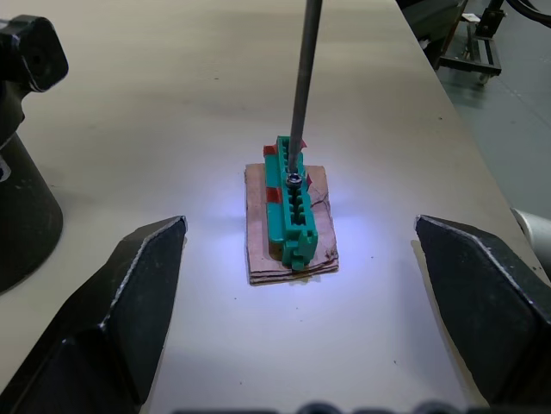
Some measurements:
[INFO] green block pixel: (293, 203)
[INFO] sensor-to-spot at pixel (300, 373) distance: 8 cm.
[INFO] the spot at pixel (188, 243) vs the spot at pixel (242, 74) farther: The spot at pixel (242, 74).
